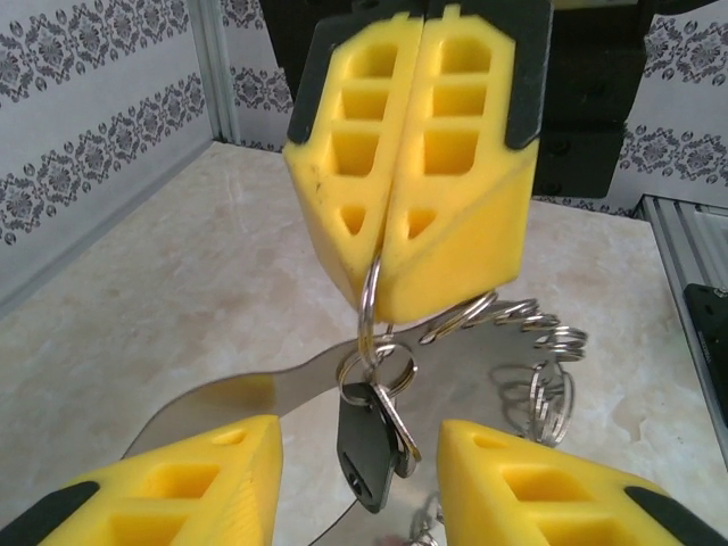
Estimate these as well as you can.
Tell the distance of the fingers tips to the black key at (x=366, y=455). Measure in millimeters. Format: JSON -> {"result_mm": 22}
